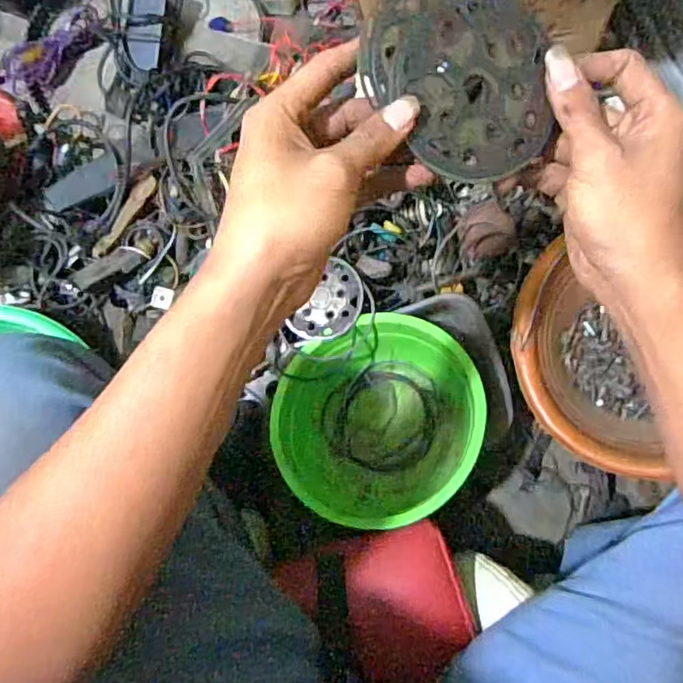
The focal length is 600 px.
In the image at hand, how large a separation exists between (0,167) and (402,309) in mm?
501

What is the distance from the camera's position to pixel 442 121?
31.9 cm

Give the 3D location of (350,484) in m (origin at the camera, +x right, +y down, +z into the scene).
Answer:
(0.011, 0.156, 0.656)

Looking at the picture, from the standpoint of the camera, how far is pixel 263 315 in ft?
0.961

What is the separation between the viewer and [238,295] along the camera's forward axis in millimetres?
277

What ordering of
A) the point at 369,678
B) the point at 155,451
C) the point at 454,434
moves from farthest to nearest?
the point at 454,434 → the point at 369,678 → the point at 155,451

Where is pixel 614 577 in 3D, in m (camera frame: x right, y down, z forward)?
(0.201, 0.173, 0.436)

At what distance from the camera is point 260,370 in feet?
2.475

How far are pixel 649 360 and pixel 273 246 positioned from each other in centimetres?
21.0

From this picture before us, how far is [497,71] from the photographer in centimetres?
32.2

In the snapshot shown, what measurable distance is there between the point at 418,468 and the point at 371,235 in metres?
0.280

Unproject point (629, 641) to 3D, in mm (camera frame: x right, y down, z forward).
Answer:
(195, 202, 402)

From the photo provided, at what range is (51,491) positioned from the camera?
277 mm

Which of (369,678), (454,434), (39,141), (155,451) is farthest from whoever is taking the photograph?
(39,141)

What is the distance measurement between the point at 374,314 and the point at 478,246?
0.524ft

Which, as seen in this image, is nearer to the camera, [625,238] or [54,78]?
[625,238]

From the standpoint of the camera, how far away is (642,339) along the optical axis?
31.6 centimetres

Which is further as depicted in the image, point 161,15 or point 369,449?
point 161,15

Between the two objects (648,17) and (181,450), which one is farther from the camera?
(648,17)

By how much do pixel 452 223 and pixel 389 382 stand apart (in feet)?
0.671

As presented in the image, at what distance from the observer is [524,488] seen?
743 millimetres

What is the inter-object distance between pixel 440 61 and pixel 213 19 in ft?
2.018

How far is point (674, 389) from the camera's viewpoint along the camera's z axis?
12.24 inches
